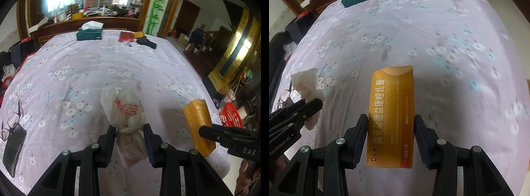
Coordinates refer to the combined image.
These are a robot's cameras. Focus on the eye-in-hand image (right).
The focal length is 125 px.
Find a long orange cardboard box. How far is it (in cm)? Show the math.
Pixel: (391, 117)
Edges: (368, 115), (414, 117)
Apparent size = sqrt((414 - 368)^2 + (117 - 115)^2) = 46 px
Real size ≈ 4.2 cm
Depth = focal length * real size / apparent size = 125 * 4.2 / 46 = 11.4 cm
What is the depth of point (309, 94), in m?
0.162
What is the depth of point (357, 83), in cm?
27.2
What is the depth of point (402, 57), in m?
0.259
